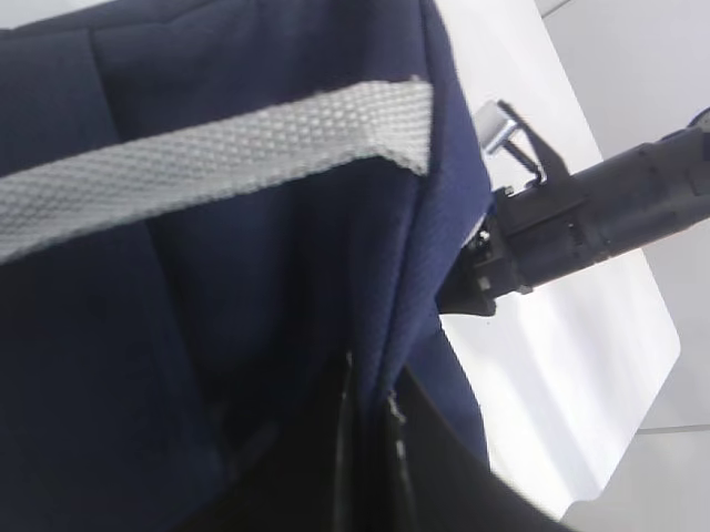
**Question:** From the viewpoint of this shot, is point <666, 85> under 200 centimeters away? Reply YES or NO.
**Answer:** YES

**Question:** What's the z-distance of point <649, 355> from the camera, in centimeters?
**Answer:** About 76.5 centimeters.

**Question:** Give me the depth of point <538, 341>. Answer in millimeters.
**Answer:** Point <538, 341> sits about 568 millimeters away.

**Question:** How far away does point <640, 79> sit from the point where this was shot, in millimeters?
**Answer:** 953 millimeters from the camera.

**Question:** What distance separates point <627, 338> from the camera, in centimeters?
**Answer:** Roughly 72.7 centimeters.

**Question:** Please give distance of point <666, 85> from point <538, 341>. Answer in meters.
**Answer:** Around 0.621 meters.

